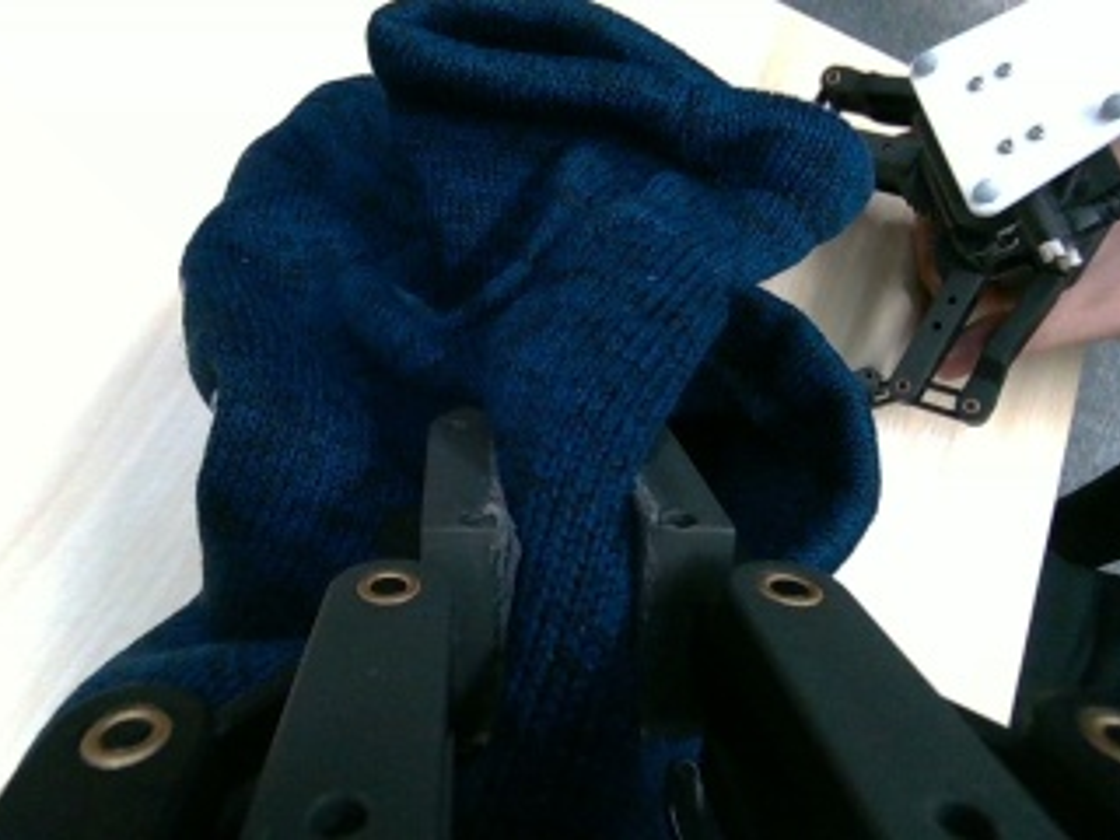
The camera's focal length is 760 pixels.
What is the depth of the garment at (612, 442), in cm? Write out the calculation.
Real size ~ 11.1 cm
Opposite edges: (187, 327), (873, 513)
Size in pixels = sqrt((873 - 187)**2 + (513 - 327)**2) = 711 px
Depth = focal length * real size / size in pixels = 760 * 11.1 / 711 = 11.9 cm
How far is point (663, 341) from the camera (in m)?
0.093
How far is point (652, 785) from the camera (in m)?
0.082
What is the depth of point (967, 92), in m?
0.215
